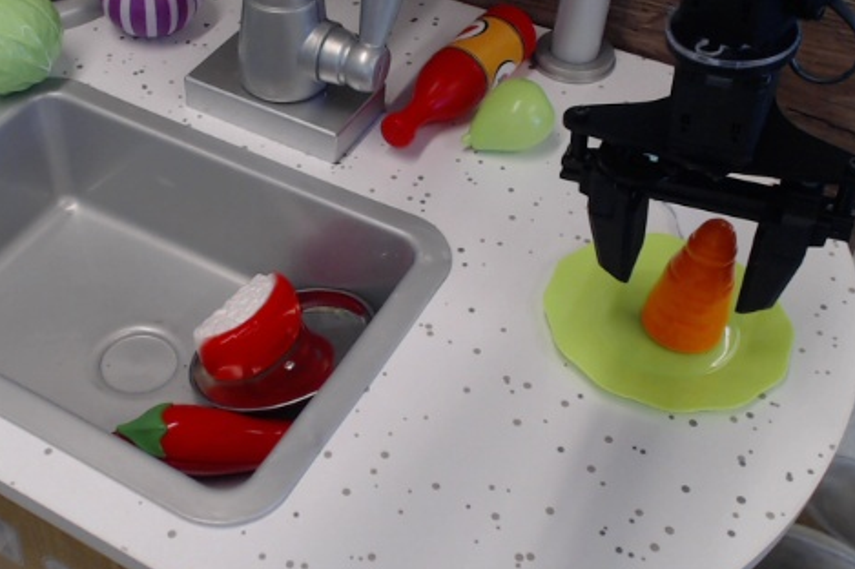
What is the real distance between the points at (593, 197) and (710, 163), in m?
0.05
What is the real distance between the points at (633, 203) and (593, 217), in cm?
1.6
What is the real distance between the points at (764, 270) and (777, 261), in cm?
0.7
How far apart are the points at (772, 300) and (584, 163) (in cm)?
8.3
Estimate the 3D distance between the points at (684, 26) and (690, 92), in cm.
2.2
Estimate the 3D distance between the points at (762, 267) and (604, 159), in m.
0.07
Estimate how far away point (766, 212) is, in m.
0.39
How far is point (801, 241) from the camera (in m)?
0.38
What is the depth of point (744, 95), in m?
0.35
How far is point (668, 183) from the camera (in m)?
0.40
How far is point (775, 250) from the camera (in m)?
0.38
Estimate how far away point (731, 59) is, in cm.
33.9
